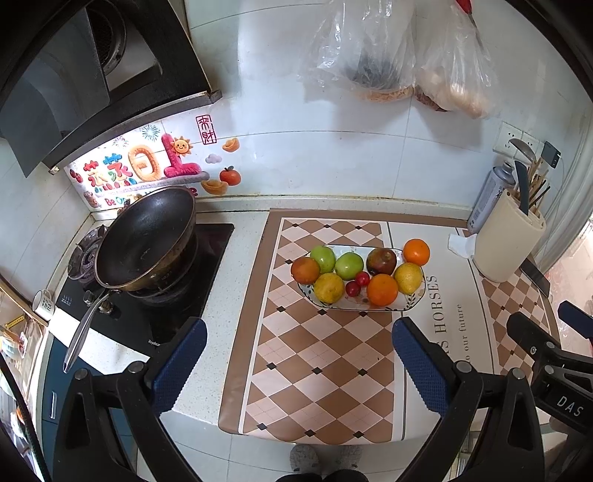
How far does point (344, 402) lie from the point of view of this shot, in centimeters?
32.7 centimeters

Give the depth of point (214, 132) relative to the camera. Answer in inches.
18.7 inches

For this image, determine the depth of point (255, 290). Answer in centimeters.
48.5 centimeters

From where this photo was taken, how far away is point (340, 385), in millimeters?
347 millimeters

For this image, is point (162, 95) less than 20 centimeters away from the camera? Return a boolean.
false

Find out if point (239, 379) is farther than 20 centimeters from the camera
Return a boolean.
true

